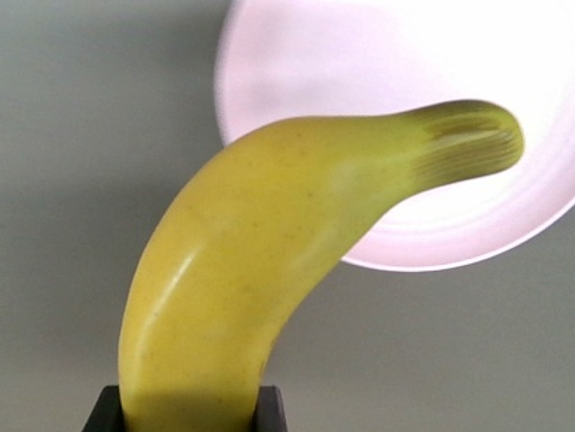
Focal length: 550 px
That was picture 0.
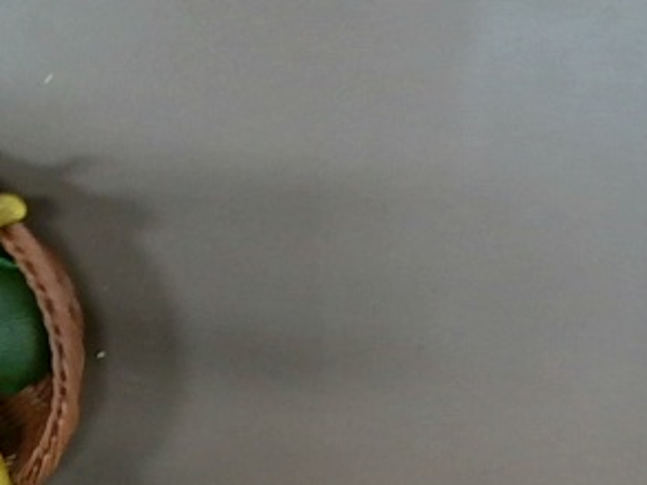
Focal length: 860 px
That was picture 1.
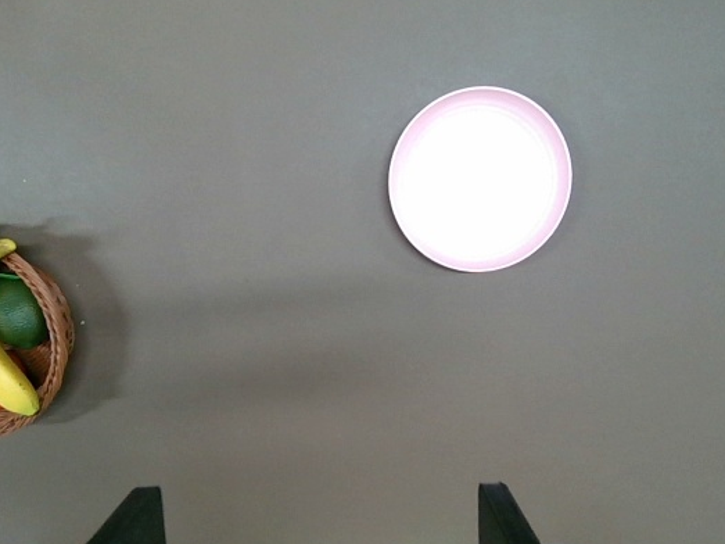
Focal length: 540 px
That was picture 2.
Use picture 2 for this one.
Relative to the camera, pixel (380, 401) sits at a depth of 25.6 inches.
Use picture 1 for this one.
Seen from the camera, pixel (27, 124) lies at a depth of 22.1 inches.
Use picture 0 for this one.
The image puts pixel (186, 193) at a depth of 4.9 inches.
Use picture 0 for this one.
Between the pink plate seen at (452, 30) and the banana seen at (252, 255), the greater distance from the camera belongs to the pink plate.
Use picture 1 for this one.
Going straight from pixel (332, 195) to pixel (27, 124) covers 7.9 inches.
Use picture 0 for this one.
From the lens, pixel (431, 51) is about 11.3 inches away.
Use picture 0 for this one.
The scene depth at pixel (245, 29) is 11.2 inches.
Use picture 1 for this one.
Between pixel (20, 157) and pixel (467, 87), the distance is 11.2 inches.
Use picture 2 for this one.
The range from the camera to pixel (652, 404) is 25.0 inches.
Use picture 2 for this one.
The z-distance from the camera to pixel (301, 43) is 23.4 inches.
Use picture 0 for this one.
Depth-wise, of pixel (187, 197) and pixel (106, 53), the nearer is pixel (187, 197).
